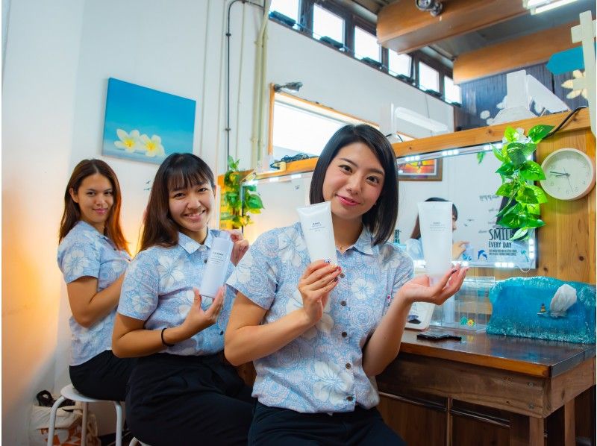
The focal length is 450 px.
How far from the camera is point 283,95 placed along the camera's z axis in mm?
3459

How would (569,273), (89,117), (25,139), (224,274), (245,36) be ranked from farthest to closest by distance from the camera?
(245,36)
(89,117)
(25,139)
(569,273)
(224,274)

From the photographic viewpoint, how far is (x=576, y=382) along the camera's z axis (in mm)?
1147

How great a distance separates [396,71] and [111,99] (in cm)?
309

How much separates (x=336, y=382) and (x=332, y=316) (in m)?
0.15

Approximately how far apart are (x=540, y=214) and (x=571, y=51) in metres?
0.54

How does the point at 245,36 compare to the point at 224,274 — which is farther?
the point at 245,36

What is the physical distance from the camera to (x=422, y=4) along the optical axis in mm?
3279

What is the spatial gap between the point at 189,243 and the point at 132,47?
1787 millimetres

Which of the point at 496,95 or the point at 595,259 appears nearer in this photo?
the point at 595,259

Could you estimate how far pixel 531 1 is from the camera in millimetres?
2186

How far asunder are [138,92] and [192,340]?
1820 mm

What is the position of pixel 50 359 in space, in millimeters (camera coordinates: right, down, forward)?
(-1212, 669, 2195)

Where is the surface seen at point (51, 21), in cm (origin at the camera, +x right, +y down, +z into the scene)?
(-117, -96, 214)

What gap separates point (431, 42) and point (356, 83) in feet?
2.34

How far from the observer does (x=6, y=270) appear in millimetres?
1980

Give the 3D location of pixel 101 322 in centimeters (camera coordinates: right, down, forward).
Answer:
(-77, 39, 175)

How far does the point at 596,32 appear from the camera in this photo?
35.9 inches

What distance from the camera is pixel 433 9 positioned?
10.9 ft

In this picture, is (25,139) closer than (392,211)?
No

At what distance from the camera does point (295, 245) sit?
3.66ft

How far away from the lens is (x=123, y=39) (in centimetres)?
263

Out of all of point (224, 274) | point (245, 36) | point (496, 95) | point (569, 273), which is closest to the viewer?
point (224, 274)
